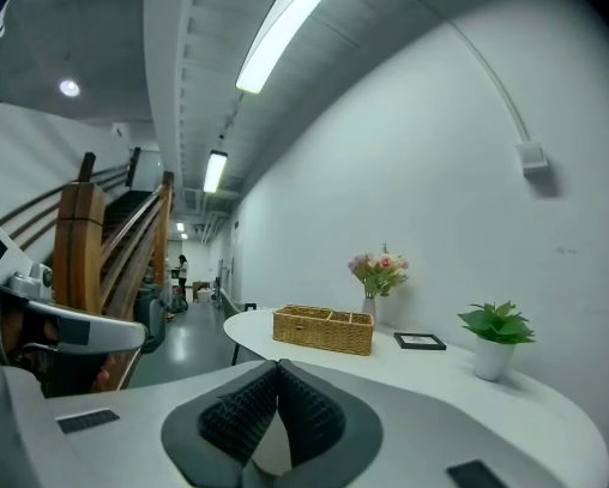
From where the picture was taken, point (319, 249) is about 1.2 meters away.
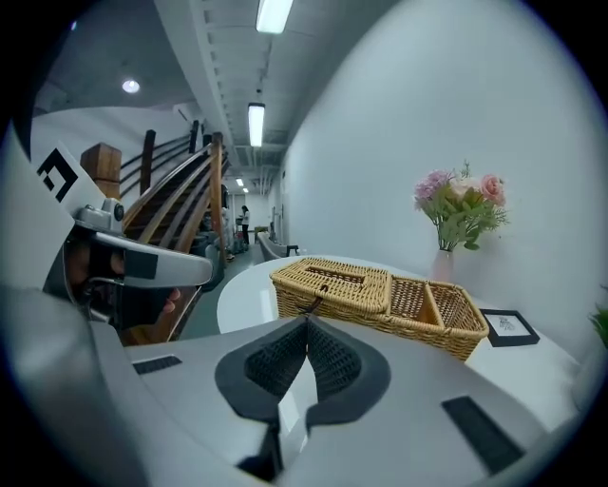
From where the picture was taken, point (178, 241) is about 1.2 meters away.
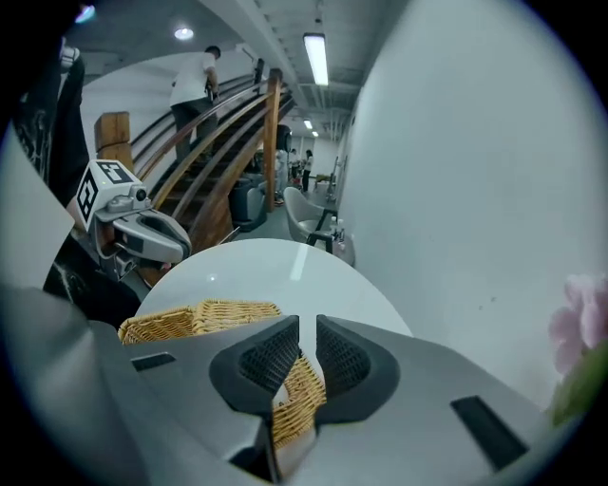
From where the picture was taken, point (263, 271) is about 0.3 meters away.
